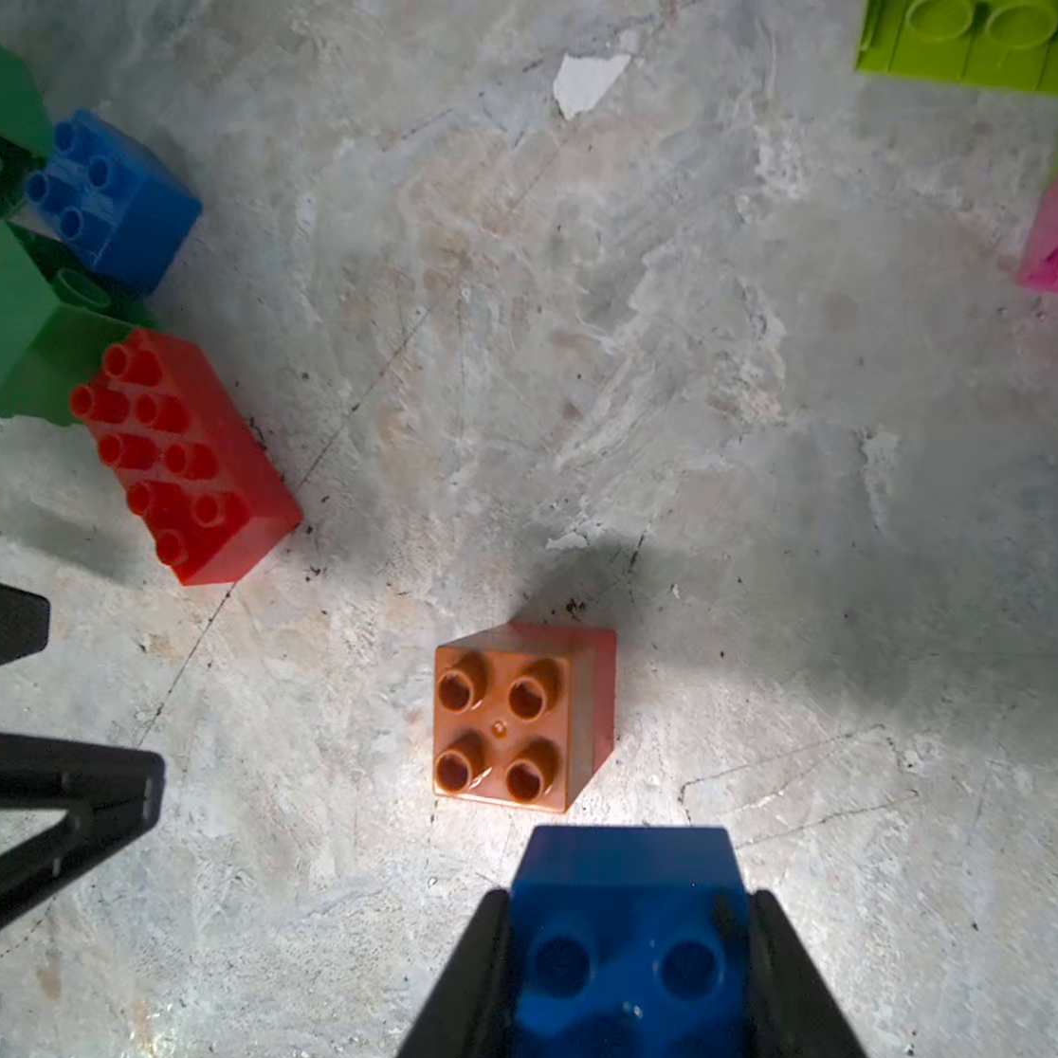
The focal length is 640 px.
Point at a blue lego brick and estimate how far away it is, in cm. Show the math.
Location: (108, 195)
Edges: (76, 254), (143, 146)
Size in pixels = √((143 − 76)² + (254 − 146)²) = 127 px
Physical size ≈ 3.4 cm
Distance from the camera = focal length × physical size / size in pixels = 640 × 3.4 / 127 = 17.1 cm
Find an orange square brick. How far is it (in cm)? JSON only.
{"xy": [525, 681], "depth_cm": 13.4}
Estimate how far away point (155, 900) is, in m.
0.203
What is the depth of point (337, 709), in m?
0.187
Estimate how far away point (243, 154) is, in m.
0.189
